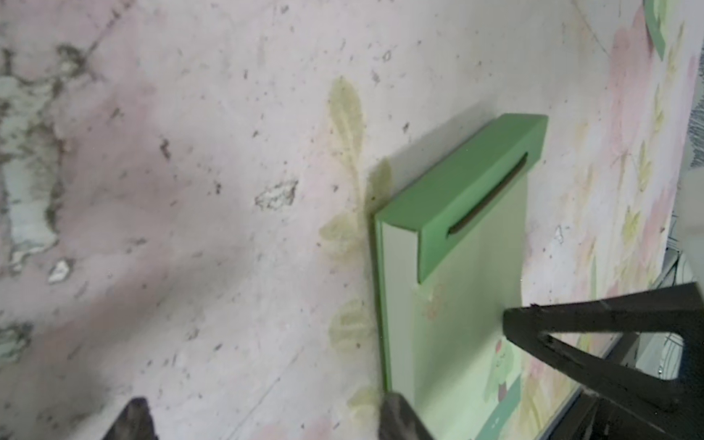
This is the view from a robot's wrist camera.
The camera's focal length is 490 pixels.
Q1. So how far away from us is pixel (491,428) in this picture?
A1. 27cm

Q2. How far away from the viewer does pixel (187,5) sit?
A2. 9cm

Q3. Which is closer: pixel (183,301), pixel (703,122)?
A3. pixel (183,301)

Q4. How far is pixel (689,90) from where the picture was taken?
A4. 53cm

